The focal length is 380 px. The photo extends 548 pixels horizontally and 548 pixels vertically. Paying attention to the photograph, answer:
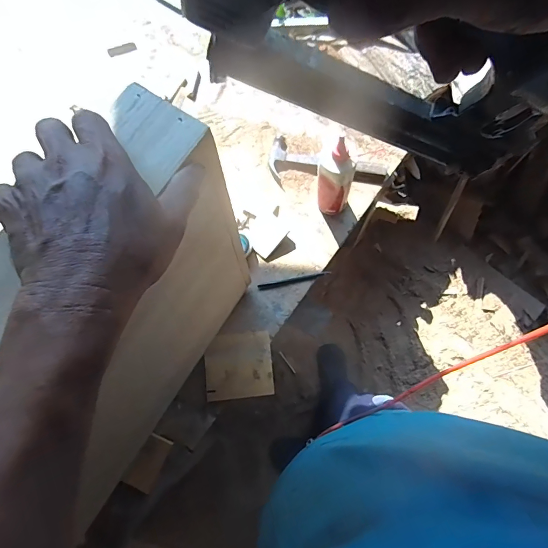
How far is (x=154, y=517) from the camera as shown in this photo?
40.96 inches

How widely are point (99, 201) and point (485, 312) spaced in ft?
4.720

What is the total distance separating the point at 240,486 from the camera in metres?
1.126

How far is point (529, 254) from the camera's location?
52.22 inches

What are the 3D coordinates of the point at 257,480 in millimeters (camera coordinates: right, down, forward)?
(-47, 622, 1143)

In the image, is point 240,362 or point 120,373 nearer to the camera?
point 120,373

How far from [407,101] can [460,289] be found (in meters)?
1.284

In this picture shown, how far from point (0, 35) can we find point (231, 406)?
46.54 inches

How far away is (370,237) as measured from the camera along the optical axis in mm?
1348

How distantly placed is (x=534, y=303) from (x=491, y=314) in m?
0.161

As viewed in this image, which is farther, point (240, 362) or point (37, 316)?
point (240, 362)

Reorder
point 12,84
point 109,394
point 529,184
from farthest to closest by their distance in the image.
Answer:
point 529,184 → point 12,84 → point 109,394

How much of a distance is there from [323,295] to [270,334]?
56.8 cm

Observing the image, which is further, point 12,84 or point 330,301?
point 330,301

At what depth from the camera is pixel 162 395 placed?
701mm

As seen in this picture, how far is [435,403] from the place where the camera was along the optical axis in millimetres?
1329

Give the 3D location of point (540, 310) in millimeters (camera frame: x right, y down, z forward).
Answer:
(965, 132, 1334)

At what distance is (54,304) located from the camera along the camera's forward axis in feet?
0.659

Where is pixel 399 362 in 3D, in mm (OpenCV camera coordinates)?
(450, 316, 1336)

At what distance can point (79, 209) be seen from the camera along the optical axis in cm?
21.3

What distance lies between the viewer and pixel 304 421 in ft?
3.937

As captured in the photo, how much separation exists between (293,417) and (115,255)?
109.1 centimetres

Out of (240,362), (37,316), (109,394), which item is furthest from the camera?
(240,362)
